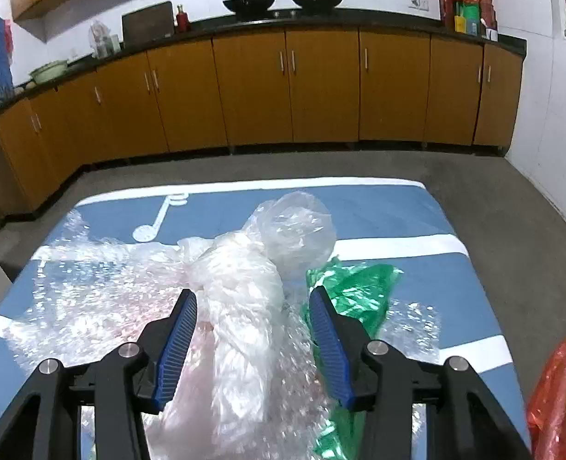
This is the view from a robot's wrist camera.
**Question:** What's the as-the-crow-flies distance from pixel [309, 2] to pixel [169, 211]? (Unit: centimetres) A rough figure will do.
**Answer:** 152

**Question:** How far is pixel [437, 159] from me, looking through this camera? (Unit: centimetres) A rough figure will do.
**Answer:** 147

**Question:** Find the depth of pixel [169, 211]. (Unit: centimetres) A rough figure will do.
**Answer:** 34

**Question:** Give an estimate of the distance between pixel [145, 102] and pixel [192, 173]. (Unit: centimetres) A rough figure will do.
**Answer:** 51

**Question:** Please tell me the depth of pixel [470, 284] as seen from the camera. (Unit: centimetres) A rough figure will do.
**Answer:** 22

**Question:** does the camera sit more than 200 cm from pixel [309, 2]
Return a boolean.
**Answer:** False

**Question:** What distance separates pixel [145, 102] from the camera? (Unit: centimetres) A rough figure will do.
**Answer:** 136

